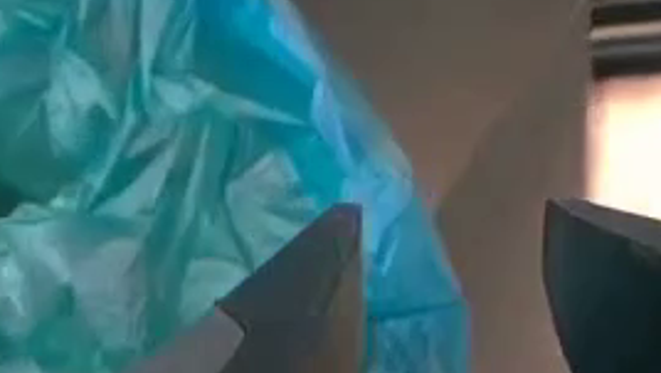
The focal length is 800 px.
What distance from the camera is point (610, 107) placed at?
47.6 centimetres

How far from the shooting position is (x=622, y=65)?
0.488 metres

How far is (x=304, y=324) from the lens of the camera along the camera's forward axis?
0.075 meters

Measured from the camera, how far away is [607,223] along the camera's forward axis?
0.088 metres

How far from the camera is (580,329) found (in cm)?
9.1

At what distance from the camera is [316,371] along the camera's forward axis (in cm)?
7.6

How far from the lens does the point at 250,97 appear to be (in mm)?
155
